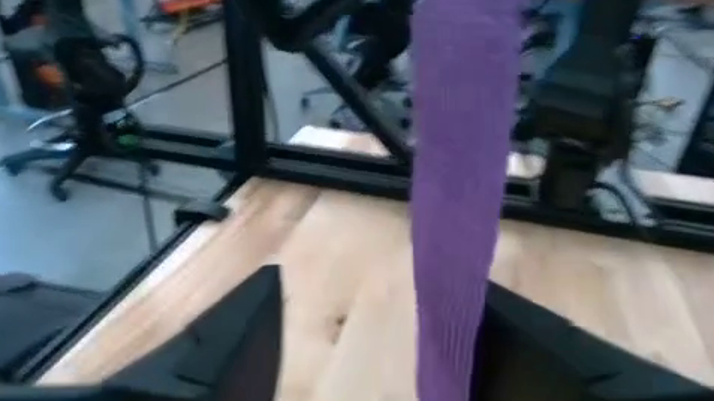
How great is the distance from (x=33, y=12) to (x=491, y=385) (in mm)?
3167

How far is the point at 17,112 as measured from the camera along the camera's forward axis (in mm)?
2487

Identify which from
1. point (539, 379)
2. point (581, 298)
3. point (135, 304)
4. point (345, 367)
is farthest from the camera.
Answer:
point (581, 298)

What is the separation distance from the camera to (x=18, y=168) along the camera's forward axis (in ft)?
6.813

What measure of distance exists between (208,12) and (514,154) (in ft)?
15.405

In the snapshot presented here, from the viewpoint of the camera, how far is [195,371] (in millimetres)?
59

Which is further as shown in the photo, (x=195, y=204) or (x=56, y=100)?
(x=56, y=100)

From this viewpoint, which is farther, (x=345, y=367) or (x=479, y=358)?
(x=345, y=367)

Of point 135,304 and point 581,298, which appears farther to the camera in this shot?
point 581,298

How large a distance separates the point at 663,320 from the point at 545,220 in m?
0.150

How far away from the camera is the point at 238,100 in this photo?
0.557m

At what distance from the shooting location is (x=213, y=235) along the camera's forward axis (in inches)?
18.94

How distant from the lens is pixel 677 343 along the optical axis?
1.261ft

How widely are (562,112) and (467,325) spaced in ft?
1.425

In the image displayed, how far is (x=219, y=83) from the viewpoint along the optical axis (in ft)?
10.818

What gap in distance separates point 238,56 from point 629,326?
1.487 feet

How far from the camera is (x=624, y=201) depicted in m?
0.516

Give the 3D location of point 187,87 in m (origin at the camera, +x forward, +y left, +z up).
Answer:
(3.181, 1.140, 0.761)

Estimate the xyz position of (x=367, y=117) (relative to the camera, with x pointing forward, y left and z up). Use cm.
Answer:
(52.9, -1.0, 9.0)

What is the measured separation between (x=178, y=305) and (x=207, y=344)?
1.157 ft

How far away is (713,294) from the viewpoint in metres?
0.439

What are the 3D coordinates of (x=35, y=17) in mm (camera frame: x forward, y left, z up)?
(2483, 1746, 997)

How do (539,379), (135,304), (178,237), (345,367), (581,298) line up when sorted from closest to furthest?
(539,379) → (345,367) → (135,304) → (581,298) → (178,237)
